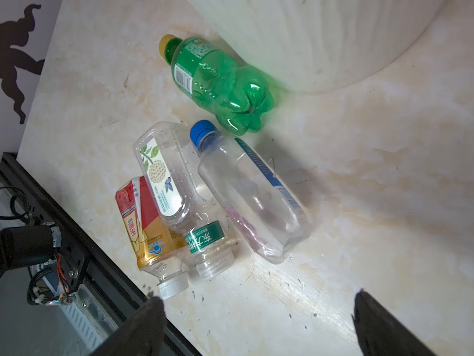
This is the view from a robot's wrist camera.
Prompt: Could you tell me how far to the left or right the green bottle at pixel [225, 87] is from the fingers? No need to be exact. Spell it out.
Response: one inch left

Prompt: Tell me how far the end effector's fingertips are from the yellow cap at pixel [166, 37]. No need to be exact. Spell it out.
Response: eleven inches

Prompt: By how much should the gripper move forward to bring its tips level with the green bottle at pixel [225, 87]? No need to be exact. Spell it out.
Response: six inches

